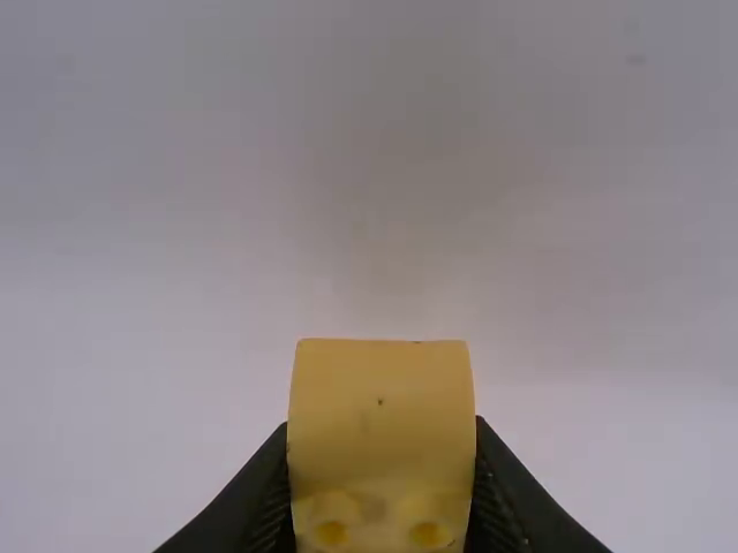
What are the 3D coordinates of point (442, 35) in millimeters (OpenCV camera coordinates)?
(15, -57, 104)

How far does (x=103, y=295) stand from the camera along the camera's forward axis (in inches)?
5.56

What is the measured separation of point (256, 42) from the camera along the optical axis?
0.107m

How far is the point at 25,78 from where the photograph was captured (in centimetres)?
11.3

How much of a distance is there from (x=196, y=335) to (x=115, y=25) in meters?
0.089

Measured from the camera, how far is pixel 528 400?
15.3 centimetres

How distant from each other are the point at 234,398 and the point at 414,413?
98 mm

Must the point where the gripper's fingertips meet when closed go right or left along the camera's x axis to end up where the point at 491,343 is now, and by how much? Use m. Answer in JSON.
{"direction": "right", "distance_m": 0.035}

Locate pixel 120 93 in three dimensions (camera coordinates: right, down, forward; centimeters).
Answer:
(-6.6, -4.8, 11.3)

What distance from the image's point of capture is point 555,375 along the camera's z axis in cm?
14.7

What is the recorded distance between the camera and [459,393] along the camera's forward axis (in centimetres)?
8.3

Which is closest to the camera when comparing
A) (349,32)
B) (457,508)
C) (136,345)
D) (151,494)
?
(457,508)

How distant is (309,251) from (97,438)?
11.9 cm

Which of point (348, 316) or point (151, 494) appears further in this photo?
point (151, 494)

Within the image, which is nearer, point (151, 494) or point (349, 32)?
point (349, 32)

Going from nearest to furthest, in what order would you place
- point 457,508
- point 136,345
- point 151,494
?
point 457,508 < point 136,345 < point 151,494

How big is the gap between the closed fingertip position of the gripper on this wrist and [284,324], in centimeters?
6.1

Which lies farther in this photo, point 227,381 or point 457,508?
point 227,381

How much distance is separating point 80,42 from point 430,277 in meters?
0.108

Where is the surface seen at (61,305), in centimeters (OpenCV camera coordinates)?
(-10.2, 0.8, 14.4)

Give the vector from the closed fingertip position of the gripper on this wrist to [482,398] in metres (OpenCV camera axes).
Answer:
(0.035, 0.005, 0.058)

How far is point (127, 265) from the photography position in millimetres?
136

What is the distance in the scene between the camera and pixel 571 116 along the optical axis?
0.364ft

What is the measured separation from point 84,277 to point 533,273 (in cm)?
13.7

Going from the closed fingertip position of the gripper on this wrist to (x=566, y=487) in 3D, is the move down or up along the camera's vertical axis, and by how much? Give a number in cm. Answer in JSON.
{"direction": "down", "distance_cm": 4.5}

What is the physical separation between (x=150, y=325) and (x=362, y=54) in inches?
4.16

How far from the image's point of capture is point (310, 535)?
0.263 feet
